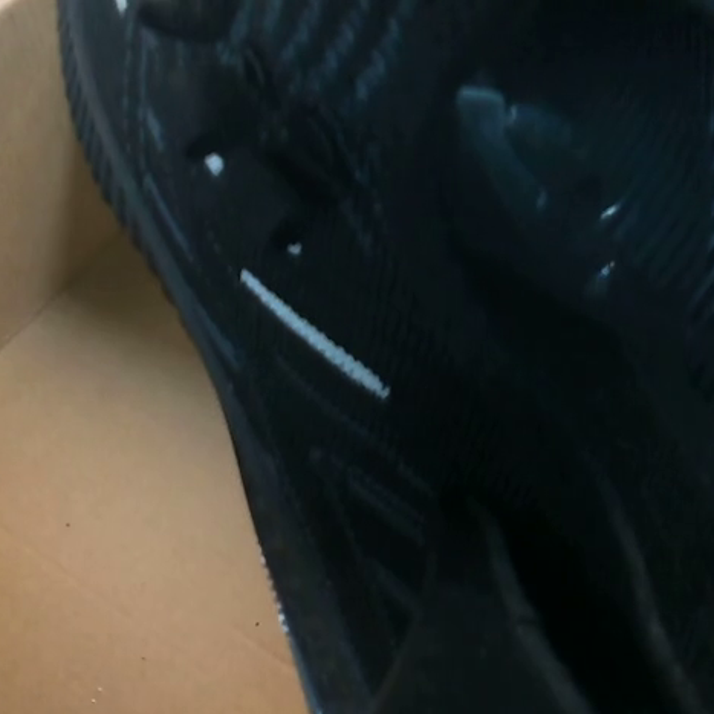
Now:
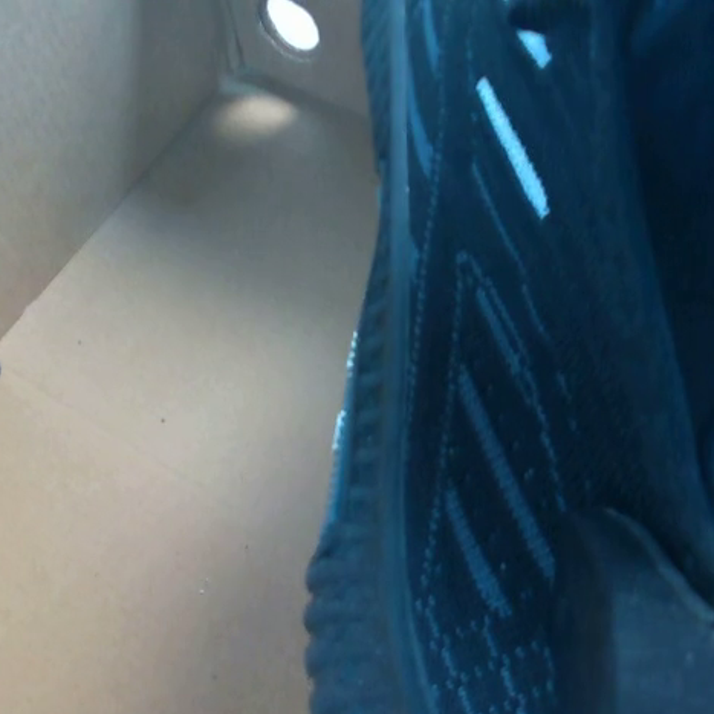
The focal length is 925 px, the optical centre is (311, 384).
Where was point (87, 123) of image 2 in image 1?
[16, 234]
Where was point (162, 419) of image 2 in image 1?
[67, 524]
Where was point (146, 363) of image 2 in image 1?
[55, 466]
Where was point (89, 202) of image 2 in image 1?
[12, 307]
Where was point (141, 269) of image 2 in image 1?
[58, 374]
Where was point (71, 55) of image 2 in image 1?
[5, 173]
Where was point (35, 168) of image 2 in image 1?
out of view
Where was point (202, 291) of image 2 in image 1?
[117, 398]
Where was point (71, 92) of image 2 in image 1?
[2, 206]
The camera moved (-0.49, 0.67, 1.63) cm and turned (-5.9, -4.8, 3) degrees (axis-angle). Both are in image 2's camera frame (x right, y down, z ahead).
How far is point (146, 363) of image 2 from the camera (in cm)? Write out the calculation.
Match in image 1: (55, 466)
Lens distortion: small
Corrected for the turn = (55, 466) rotated by (5.9, 4.8, -3) degrees = (140, 381)
Disparity in y = 381 − 363 = 18 px
Pixels from centre = 381 − 384 = -3 px
Depth = (focal length × move down − pixels from centre × move ahead) / disparity = (925 × 0.67 − (-3) × 1.63) / 18 = (619.75 − (-4.89)) / 18 = 624.64 / 18 = 34.7 cm
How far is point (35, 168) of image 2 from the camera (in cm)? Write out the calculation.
Match in image 1: out of view, so can't triangulate
Depth ≈ 33.3 cm
